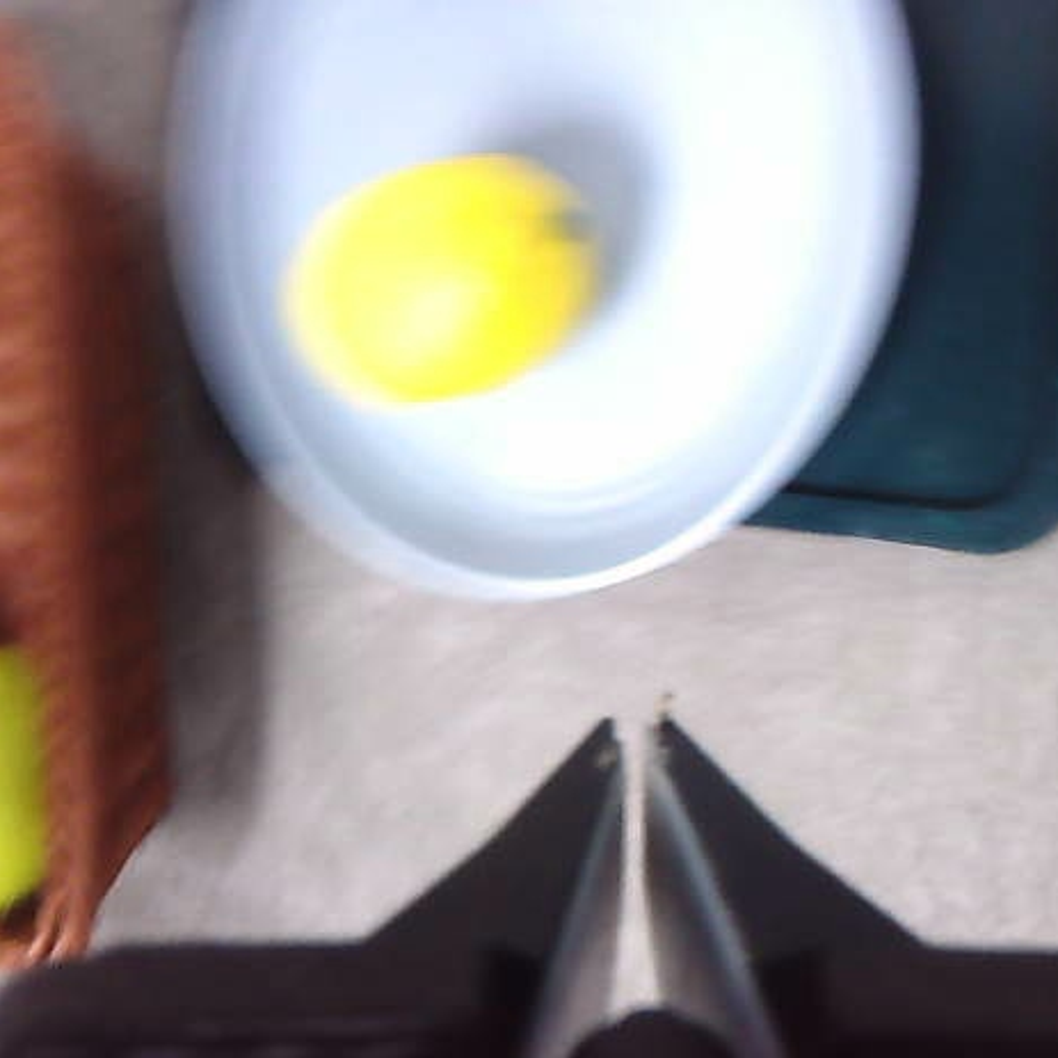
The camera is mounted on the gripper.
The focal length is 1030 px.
Operator: width of the lemon? A rough figure will do. Say it as you would aloud.
Robot: Two inches.
Operator: Determine the distance from the plate located at (x=778, y=275) to the lemon located at (x=439, y=275). A rough figure will do. Say it as you would aloud.
Robot: Three inches.
Operator: How far does the camera sit from the plate? A rough figure will do. Say it as you would aloud.
Robot: Nine inches.
